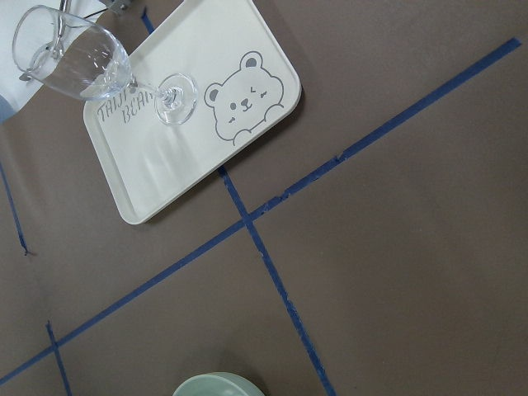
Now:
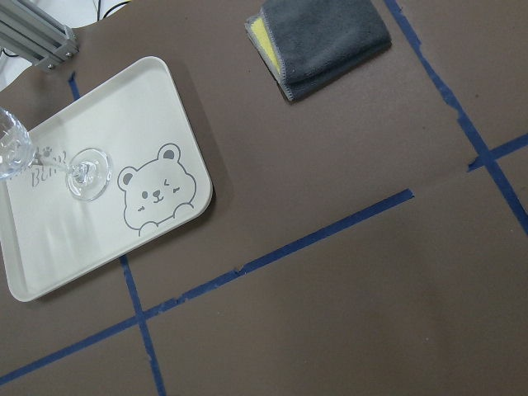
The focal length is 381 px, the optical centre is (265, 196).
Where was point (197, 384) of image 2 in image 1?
[312, 269]
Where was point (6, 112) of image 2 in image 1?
[104, 29]
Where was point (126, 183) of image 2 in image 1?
[213, 99]
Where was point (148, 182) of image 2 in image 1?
[234, 94]
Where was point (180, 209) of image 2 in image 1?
[270, 112]
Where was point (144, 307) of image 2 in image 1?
[249, 209]
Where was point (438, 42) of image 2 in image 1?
out of view
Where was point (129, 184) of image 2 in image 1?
[216, 100]
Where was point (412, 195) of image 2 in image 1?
[519, 43]
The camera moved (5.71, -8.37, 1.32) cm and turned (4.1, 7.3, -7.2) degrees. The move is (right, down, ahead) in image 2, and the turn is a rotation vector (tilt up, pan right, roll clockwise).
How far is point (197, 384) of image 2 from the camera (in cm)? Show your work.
In image 1: (312, 269)
Lens distortion: small
With the camera's turn undone = (312, 269) rotated by (-4.1, -7.3, 7.2) degrees = (252, 299)
Shift in y = 299 - 384 = -85 px
Pixels from centre = 299 - 196 = 103 px
Depth = (focal length * move down - pixels from centre * move ahead) / shift = (381 * (-8.37) - 103 * 1.32) / (-85) = (-3188.97 - 135.96) / (-85) = -3324.93 / (-85) = 39.1 cm
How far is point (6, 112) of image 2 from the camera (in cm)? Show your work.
In image 1: (104, 29)
Lens distortion: small
With the camera's turn undone = (104, 29) rotated by (-4.1, -7.3, 7.2) degrees = (71, 29)
Shift in y = 29 - 112 = -83 px
Pixels from centre = 29 - 196 = -167 px
Depth = (focal length * move down - pixels from centre * move ahead) / shift = (381 * (-8.37) - (-167) * 1.32) / (-83) = (-3188.97 - (-220.44)) / (-83) = -2968.53 / (-83) = 35.8 cm
